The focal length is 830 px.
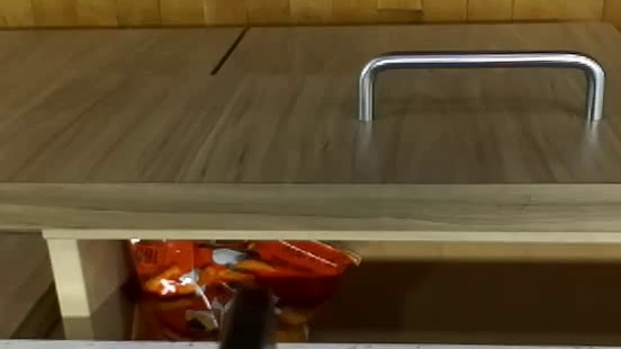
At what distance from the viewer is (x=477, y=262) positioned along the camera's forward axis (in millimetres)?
450

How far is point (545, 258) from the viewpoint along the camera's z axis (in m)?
0.462

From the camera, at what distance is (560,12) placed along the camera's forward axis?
3.530 ft

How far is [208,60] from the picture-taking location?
2.938 ft

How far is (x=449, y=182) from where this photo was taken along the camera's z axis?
315mm

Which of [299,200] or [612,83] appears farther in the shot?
[612,83]

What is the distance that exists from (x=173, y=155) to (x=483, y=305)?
18.5cm

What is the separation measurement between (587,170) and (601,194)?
0.014 meters

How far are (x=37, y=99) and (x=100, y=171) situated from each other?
471 millimetres

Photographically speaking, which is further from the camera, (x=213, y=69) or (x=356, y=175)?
(x=213, y=69)

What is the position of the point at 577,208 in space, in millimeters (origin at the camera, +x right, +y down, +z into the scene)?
(103, 13, 315)

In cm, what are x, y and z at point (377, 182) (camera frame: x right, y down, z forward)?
(2.6, 0.3, 31.7)

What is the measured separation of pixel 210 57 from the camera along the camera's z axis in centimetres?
90.6

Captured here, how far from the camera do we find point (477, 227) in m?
0.319

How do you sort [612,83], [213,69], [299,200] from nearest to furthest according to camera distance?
1. [299,200]
2. [612,83]
3. [213,69]

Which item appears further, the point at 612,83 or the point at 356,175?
the point at 612,83

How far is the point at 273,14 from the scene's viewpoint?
111.7cm

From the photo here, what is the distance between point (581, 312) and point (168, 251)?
0.210 metres

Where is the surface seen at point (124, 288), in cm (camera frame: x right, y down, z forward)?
(-8.8, 5.4, 39.1)

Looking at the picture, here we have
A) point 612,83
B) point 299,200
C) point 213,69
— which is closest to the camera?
point 299,200

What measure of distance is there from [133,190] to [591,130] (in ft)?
0.660

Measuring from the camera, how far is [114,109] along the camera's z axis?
40.8 cm

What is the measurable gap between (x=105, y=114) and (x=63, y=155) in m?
0.053
